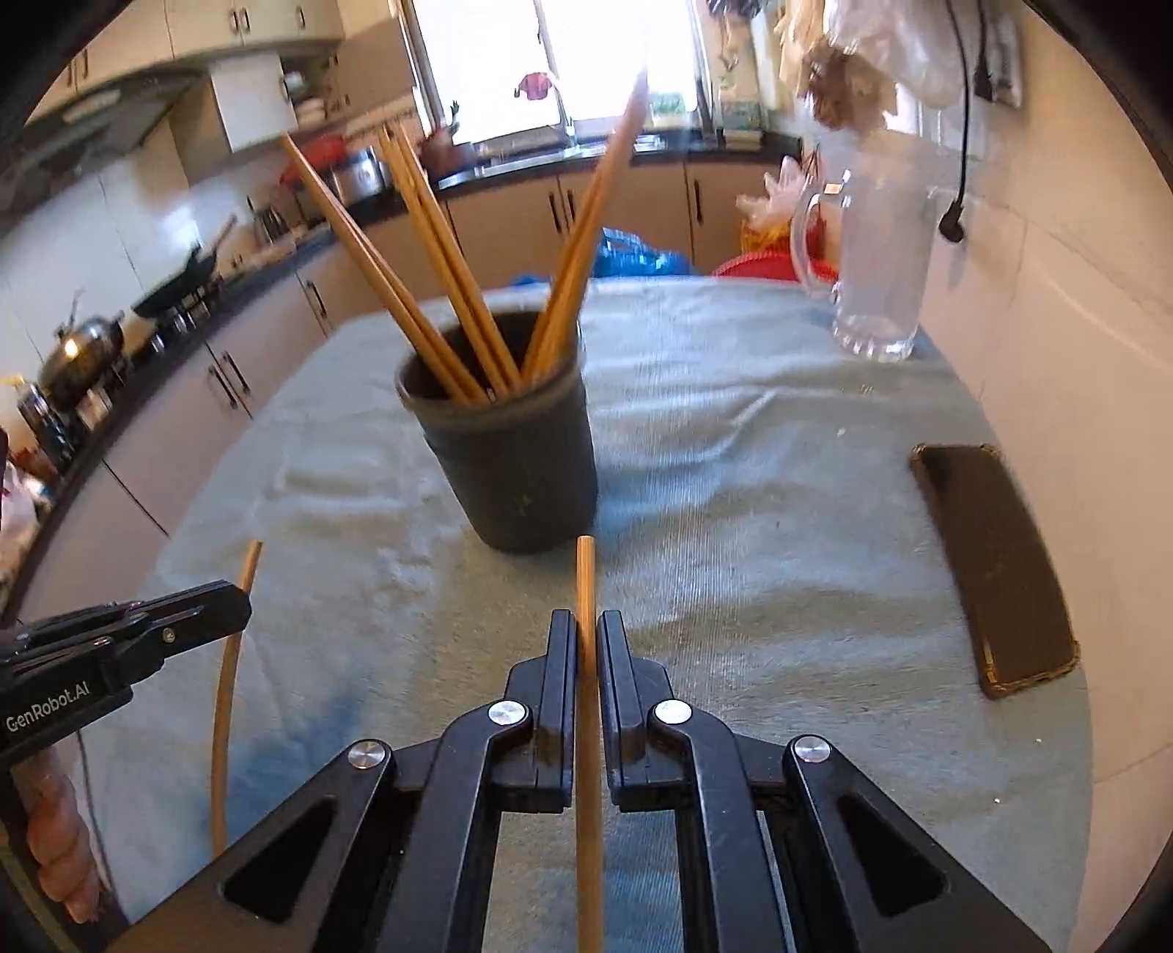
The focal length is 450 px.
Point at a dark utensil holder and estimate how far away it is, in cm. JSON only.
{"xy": [515, 458], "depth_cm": 18.2}
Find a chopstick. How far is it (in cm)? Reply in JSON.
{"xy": [425, 339], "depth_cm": 18.4}
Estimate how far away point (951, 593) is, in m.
0.171
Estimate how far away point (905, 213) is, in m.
0.209
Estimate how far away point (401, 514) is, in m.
0.270
